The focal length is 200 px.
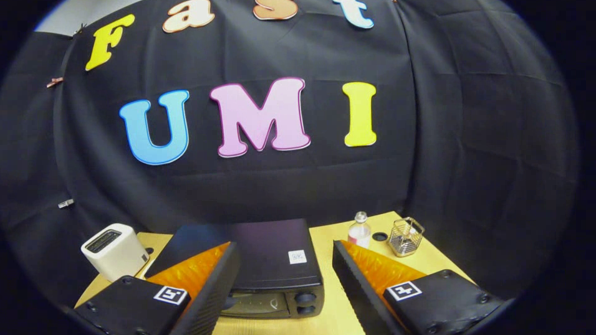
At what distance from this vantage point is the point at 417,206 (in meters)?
0.970

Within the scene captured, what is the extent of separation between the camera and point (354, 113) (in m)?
0.815

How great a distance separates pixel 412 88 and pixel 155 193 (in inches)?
53.13

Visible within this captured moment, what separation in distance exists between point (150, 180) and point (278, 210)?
1.933 ft

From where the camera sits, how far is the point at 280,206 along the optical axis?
86.1 centimetres

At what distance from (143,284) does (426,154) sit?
1109mm

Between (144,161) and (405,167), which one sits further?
(405,167)

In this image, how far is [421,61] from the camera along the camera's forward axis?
754 millimetres

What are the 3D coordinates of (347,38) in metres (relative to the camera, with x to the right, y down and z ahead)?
(0.236, -0.656, 0.718)

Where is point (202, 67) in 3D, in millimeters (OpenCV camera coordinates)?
(-369, -453, 648)

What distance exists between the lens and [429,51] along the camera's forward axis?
68.8 centimetres

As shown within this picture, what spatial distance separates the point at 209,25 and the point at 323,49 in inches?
20.04

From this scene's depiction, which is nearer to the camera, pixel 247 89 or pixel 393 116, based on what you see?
pixel 247 89

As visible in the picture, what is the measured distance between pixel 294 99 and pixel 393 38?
676mm

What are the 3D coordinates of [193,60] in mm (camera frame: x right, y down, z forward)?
(-408, -494, 629)

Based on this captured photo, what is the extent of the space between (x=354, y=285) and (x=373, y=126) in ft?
2.824

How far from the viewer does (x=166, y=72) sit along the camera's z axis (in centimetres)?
61.6

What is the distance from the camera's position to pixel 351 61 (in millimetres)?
752

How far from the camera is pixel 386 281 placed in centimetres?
8.2

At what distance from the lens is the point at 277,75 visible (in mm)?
714

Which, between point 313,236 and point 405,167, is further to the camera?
point 405,167
